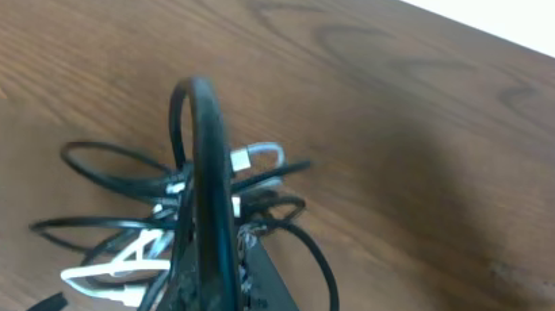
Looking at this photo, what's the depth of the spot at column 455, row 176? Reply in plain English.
The distance from the camera to the spot at column 455, row 176 is 53.3 centimetres.
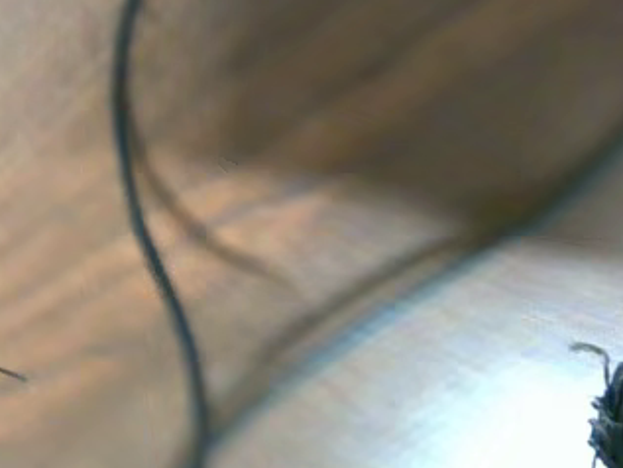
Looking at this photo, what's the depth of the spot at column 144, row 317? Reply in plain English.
The distance from the camera to the spot at column 144, row 317 is 21.4 centimetres.
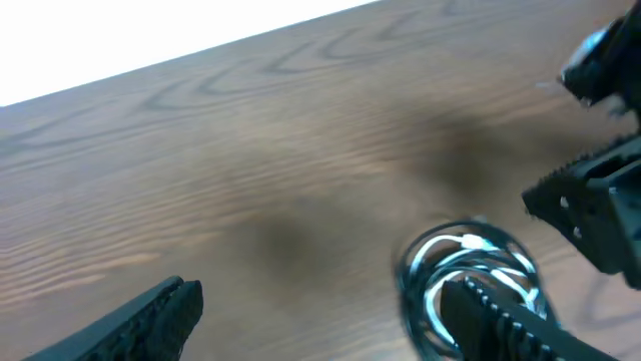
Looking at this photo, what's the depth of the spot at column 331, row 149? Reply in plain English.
The distance from the camera to the spot at column 331, row 149 is 42.9 centimetres.
